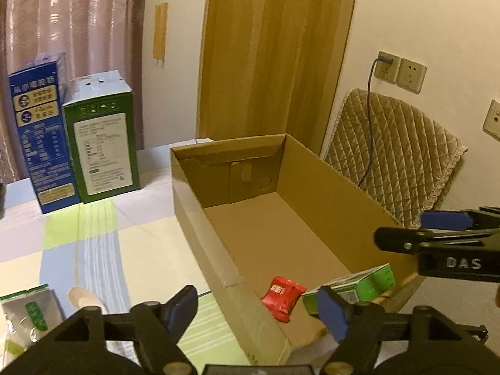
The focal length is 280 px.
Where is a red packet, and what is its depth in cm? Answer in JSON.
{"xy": [281, 293], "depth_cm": 35.4}
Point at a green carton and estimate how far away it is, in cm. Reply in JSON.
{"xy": [104, 146], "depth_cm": 41.8}
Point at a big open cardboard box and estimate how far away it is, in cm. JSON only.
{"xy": [339, 205], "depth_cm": 40.7}
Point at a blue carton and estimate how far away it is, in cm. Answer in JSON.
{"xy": [41, 142], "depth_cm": 34.5}
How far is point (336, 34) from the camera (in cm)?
71.4
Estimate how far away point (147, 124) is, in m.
1.226
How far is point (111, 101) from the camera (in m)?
0.376
